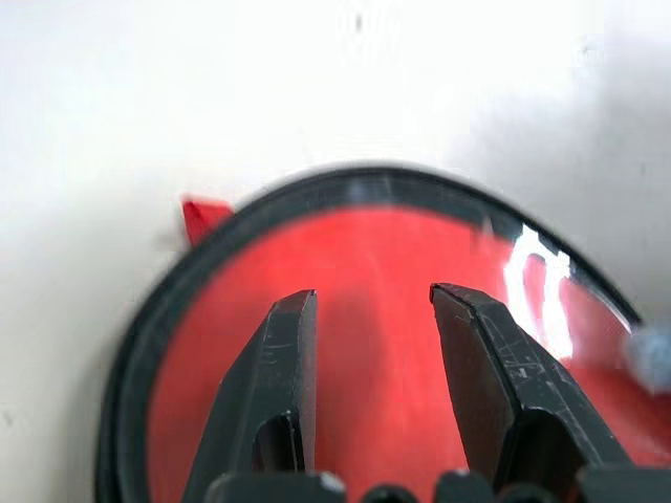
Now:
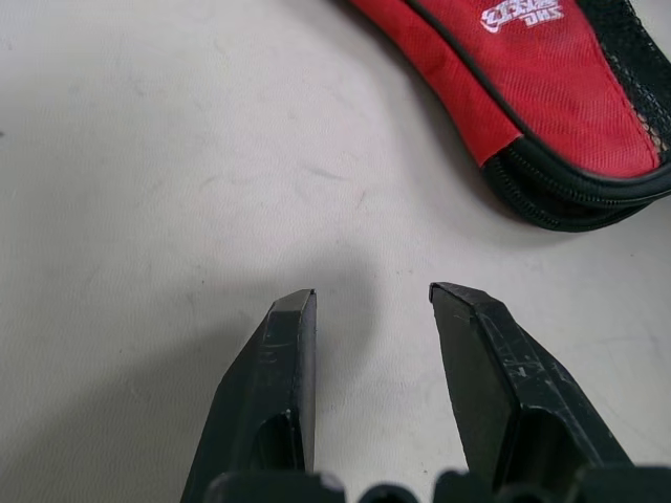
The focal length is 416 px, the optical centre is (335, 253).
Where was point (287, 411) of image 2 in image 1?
on the gripper
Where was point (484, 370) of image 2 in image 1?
on the gripper
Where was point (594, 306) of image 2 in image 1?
out of view
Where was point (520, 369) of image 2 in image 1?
on the gripper
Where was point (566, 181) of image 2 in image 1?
out of view
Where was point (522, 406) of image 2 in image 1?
on the gripper
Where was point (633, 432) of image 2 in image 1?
out of view
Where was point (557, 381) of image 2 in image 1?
on the gripper
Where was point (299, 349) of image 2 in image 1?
on the gripper
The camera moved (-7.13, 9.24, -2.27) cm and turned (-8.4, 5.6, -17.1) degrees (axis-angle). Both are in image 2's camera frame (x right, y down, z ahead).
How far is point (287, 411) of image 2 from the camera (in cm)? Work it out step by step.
Same point in image 1: it moves with the camera, so can't triangulate
Estimated depth ~ 6.4 cm
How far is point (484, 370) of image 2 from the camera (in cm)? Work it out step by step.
Same point in image 1: it moves with the camera, so can't triangulate
Estimated depth ~ 7.2 cm
